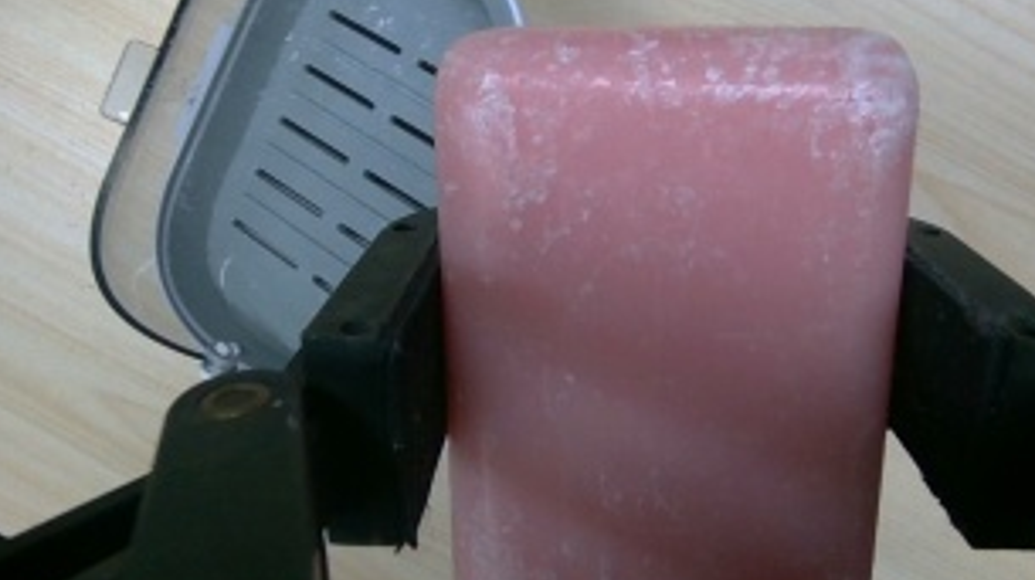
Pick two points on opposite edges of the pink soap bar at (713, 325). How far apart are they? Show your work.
True span ≈ 4.7 cm
Edges: (449, 325), (894, 325)
Apparent span = 894 - 449 = 445 px
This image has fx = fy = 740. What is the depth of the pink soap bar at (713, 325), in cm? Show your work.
Depth = focal length × true span / apparent span = 740 × 4.7 / 445 = 7.8 cm
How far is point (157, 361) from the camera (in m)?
0.25
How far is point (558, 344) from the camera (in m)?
0.08
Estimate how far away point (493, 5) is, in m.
0.17
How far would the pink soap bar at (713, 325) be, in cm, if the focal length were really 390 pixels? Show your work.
Depth = focal length × true span / apparent span = 390 × 4.7 / 445 = 4.1 cm
